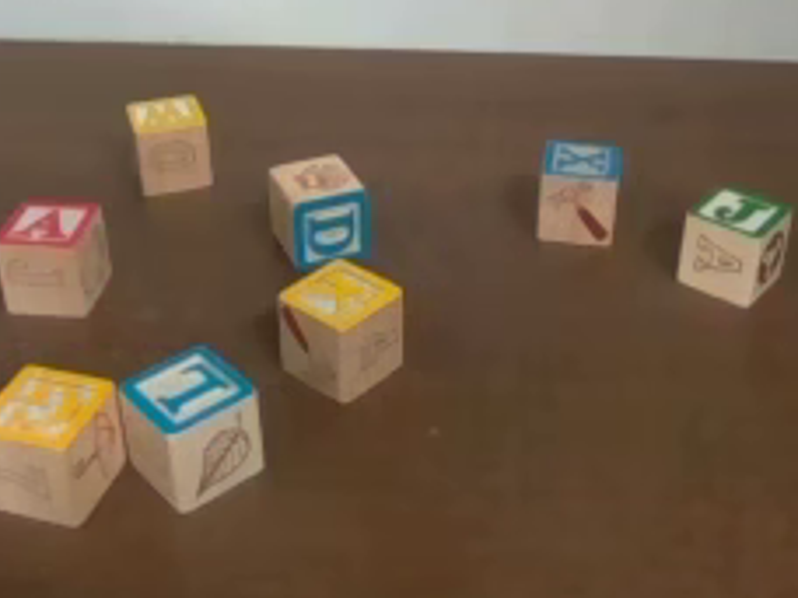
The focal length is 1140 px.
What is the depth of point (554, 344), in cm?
40.8
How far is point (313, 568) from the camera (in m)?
0.317
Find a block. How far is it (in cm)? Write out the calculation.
Pixel: (47, 431)
Edges: (34, 516), (63, 371)
Size in pixels = √((63 - 34)² + (516 - 371)²) = 148 px
Real size ≈ 4.2 cm
Distance from the camera = focal length · real size / size in pixels = 1140 · 4.2 / 148 = 32.4 cm
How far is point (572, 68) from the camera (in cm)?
62.2
